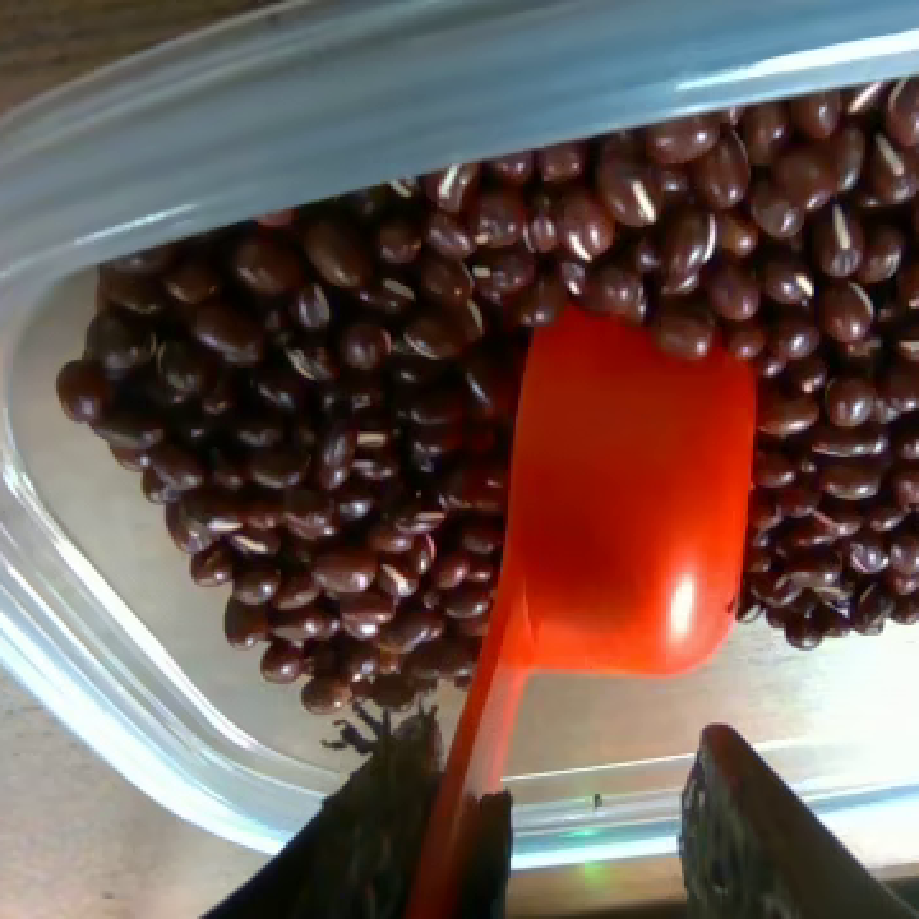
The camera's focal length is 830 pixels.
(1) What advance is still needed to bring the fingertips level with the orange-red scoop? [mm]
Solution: 9 mm
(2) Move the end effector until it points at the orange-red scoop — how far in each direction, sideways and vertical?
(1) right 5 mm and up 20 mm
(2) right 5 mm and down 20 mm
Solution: (1) right 5 mm and up 20 mm
